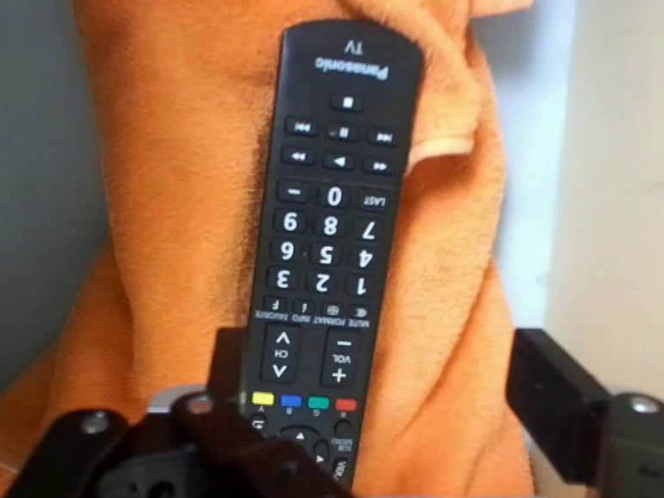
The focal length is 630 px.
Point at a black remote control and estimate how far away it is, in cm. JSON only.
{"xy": [336, 240], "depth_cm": 22.4}
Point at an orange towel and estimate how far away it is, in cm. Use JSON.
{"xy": [169, 197], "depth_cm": 20.3}
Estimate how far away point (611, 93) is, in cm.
22.1
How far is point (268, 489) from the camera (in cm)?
8.9
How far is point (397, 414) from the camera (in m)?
0.253
